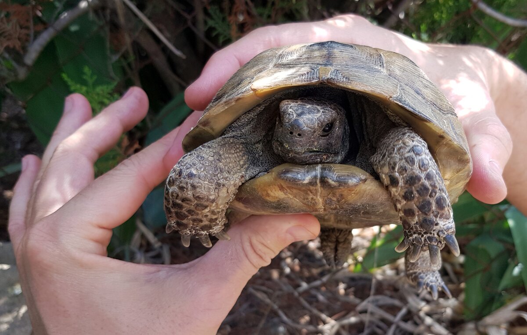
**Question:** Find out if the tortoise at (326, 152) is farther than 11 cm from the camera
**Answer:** yes

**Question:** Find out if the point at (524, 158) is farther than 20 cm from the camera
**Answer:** yes

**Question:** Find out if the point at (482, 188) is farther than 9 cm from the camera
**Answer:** yes

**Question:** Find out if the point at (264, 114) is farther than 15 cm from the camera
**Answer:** yes

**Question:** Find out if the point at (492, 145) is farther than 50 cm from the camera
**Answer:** no

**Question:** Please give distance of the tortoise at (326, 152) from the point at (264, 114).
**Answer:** ~4.2 cm

